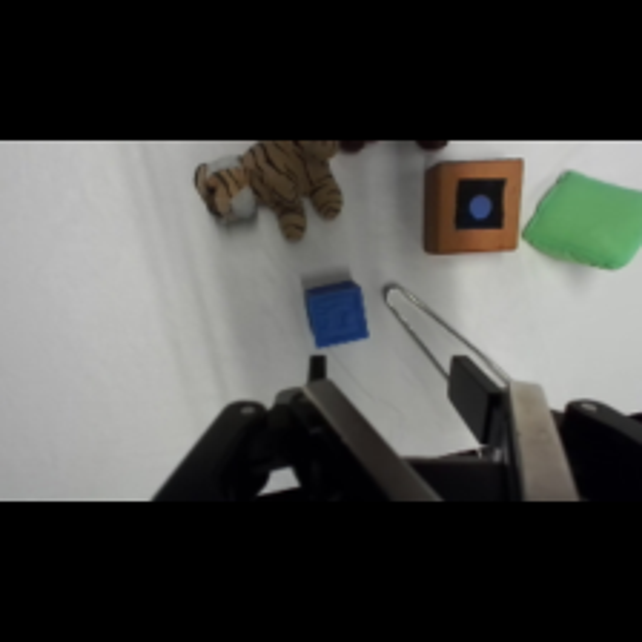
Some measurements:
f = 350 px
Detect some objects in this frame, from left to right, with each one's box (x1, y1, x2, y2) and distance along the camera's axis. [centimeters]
- tiger plush toy: [195, 140, 344, 241]; 30.9 cm
- blue cube: [307, 281, 370, 350]; 35.4 cm
- brown wooden box: [424, 160, 524, 255]; 35.4 cm
- green bean bag: [524, 172, 642, 269]; 36.0 cm

